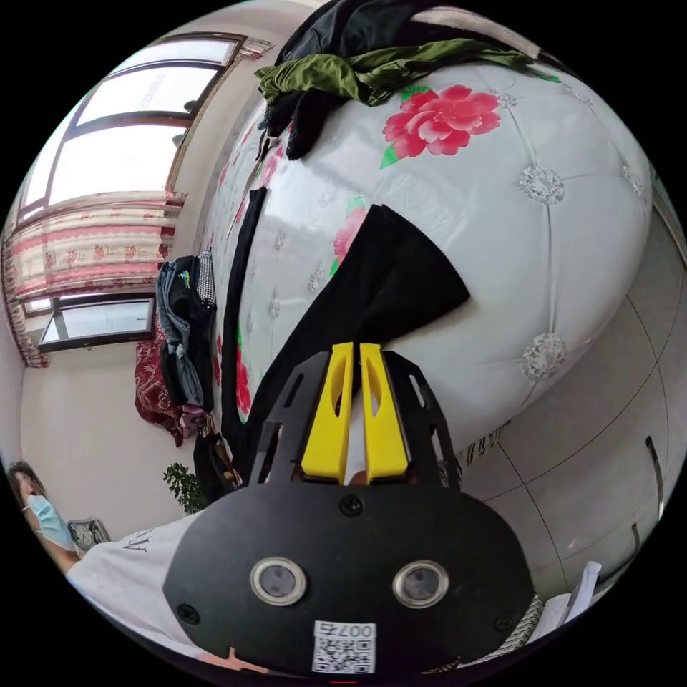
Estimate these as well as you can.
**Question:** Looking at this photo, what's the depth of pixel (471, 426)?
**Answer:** 0.148 m

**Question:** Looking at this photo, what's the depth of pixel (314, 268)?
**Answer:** 0.271 m

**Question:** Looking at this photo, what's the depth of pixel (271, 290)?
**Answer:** 0.364 m

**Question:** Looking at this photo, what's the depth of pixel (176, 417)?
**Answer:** 1.452 m

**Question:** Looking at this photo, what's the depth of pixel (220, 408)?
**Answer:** 0.934 m

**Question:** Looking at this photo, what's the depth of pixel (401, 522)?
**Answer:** 0.040 m

